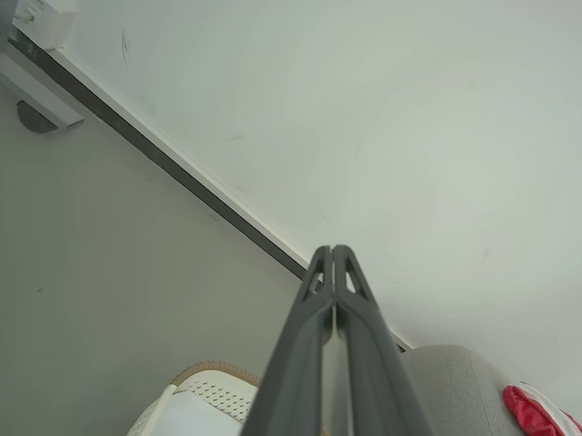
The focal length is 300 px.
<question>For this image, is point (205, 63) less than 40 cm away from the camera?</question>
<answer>no</answer>
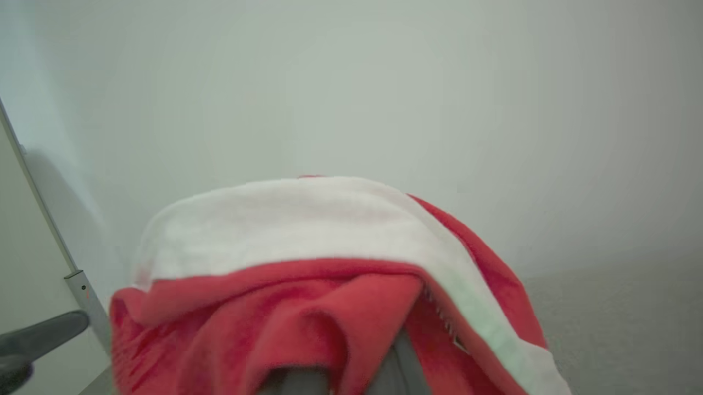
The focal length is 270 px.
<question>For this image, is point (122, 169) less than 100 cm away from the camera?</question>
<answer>yes</answer>
